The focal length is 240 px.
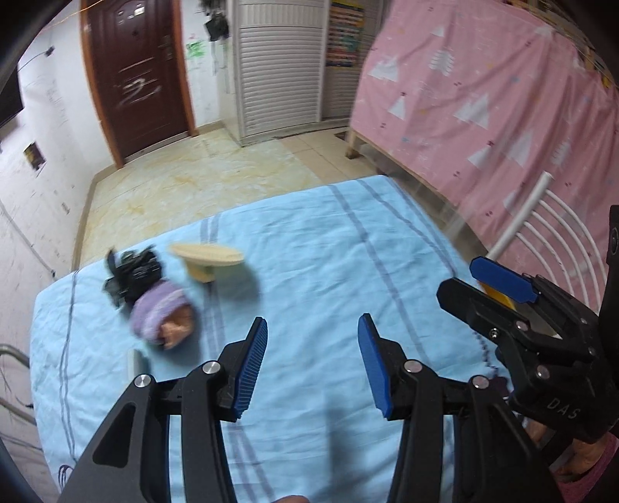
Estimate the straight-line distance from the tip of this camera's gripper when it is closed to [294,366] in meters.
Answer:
0.066

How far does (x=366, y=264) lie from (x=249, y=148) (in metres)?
1.872

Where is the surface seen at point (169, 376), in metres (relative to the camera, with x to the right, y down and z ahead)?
(-0.119, 0.095, 0.158)

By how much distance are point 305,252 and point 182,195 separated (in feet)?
4.966

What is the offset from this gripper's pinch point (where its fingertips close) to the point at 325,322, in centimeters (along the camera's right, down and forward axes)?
(1.2, 1.6, 6.8)

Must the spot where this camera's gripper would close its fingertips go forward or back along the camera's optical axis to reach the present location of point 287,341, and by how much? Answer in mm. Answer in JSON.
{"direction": "forward", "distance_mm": 57}

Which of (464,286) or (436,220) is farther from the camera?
(436,220)

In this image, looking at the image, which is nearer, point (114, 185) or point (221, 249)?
point (221, 249)

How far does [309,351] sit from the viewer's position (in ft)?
0.601

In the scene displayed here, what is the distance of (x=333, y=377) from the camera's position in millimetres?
172

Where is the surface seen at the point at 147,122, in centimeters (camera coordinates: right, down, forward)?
(-153.7, -133.4, 154.0)

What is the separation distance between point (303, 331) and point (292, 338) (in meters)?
0.012

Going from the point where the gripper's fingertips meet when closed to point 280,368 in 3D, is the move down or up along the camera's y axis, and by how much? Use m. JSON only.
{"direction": "down", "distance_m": 0.048}

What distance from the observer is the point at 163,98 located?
146.1 centimetres

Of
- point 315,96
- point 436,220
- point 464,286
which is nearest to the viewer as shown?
point 464,286

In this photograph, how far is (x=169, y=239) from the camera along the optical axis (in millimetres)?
237

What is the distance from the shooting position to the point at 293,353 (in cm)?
18.2

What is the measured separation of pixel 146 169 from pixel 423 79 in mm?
2177

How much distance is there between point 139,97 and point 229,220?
2294mm

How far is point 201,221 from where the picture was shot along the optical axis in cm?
25.3

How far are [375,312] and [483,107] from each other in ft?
4.197

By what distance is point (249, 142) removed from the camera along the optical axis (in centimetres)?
177.2

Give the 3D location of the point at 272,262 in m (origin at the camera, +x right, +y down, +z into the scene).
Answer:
(-0.038, -0.002, 0.229)

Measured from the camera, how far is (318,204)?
0.271 meters

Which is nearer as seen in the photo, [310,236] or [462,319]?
[462,319]

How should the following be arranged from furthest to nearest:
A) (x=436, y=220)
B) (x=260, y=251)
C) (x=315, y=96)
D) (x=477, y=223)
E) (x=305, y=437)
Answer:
(x=315, y=96) → (x=436, y=220) → (x=477, y=223) → (x=260, y=251) → (x=305, y=437)

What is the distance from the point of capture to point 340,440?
14.2 cm
